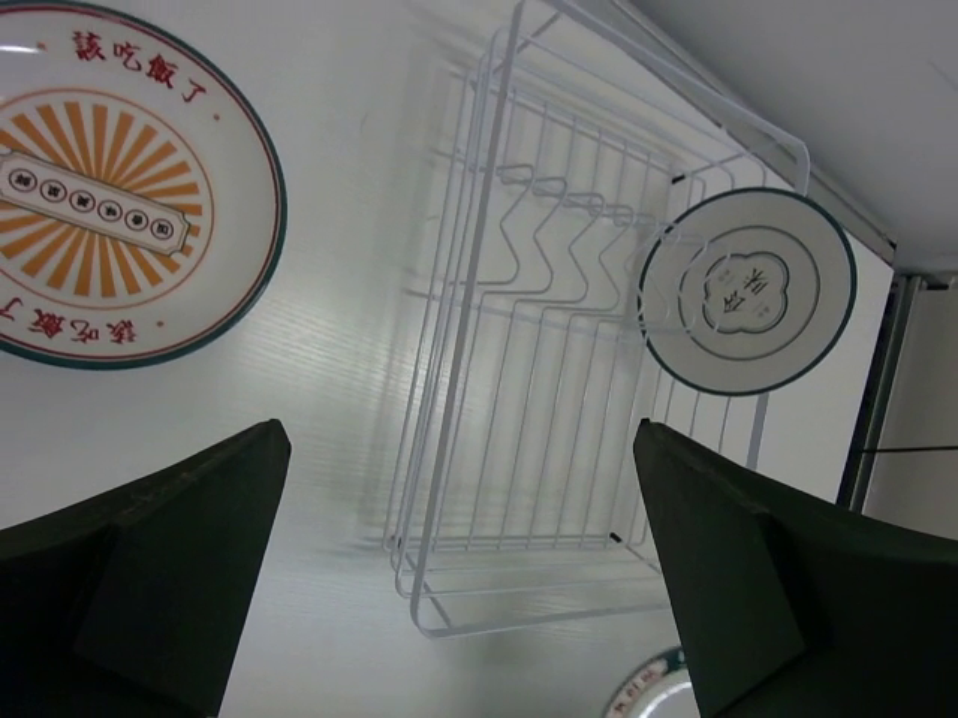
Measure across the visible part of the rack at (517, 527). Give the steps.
Actual size ≈ 54.2 cm
Edge pixels: (540, 623), (645, 52)
Size in the image = √((645 - 540)² + (623 - 52)²) = 581 px
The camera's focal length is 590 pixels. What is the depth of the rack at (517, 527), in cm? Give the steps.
Distance = focal length × actual size / size in the image = 590 × 54.2 / 581 = 55.0 cm
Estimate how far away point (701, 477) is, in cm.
10.3
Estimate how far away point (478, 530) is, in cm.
50.0
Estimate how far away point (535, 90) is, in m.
0.488
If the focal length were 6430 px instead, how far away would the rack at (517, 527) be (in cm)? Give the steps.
Distance = focal length × actual size / size in the image = 6430 × 54.2 / 581 = 599.8 cm
